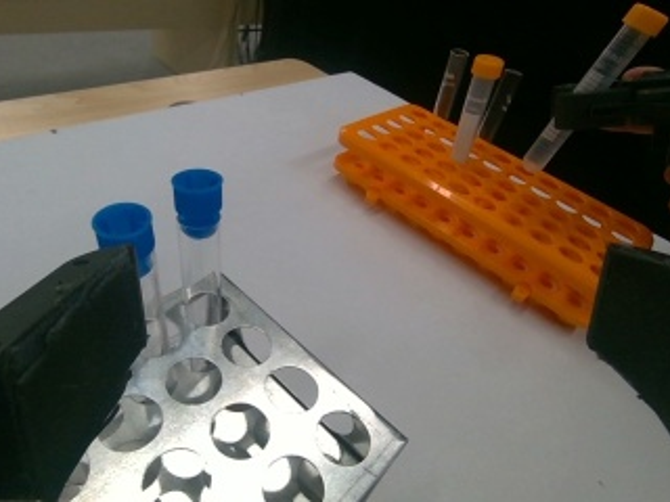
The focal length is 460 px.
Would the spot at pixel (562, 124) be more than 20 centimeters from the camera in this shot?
yes
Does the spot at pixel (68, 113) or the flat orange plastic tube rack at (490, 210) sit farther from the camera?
Farther: the spot at pixel (68, 113)
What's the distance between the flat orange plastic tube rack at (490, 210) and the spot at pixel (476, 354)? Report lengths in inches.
Straight line: 4.2 inches.
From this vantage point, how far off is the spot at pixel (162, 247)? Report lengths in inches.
11.7 inches from the camera.
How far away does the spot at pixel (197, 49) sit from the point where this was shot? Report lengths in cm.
About 184.1 centimeters from the camera.
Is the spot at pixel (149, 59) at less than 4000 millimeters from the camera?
yes
